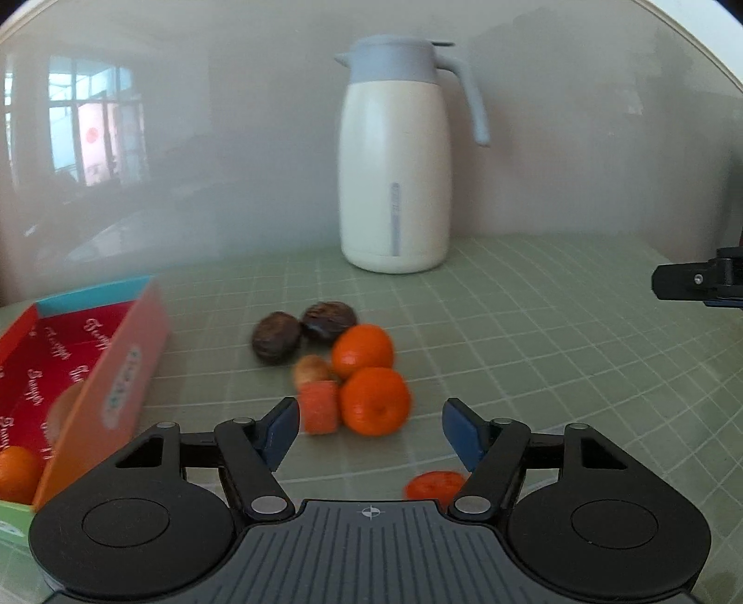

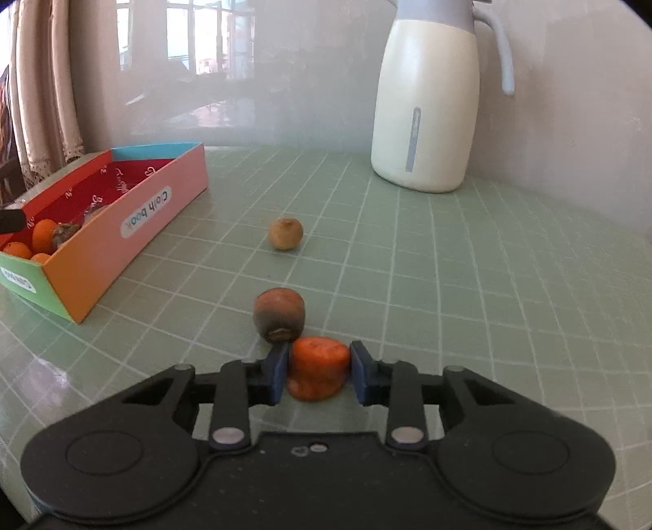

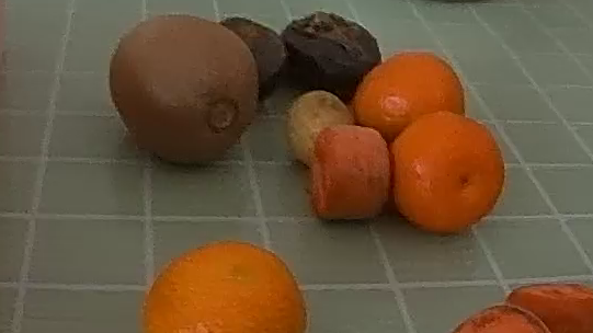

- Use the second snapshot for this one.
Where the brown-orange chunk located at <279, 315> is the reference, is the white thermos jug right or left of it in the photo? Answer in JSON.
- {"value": "right"}
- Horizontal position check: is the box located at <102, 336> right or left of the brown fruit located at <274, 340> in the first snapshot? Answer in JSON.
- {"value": "left"}
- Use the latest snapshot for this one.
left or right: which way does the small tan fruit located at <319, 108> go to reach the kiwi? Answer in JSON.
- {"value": "left"}
